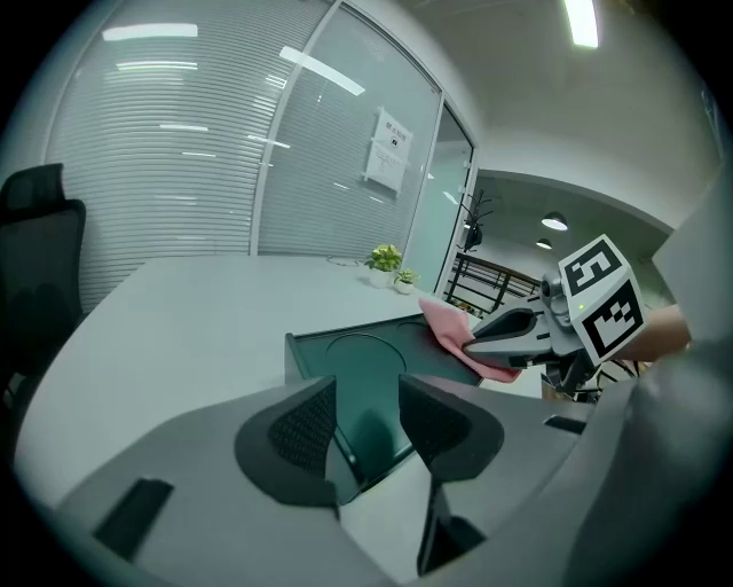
Are the camera and pixel (x=512, y=294) separated by more than 9ft?
a) Yes
b) No
Answer: b) No
Along the viewing direction, how far away is pixel (x=465, y=169)?
a) 5.4ft
b) 23.1ft
c) 11.1ft
Answer: a) 5.4ft
Quick one: depth of pixel (x=245, y=268)?
a) 1.7ft
b) 2.6ft
c) 0.7ft
d) 1.1ft
Answer: a) 1.7ft
Would pixel (x=400, y=351) be more than 0.92ft from the camera in this shot?
a) No
b) Yes
Answer: a) No
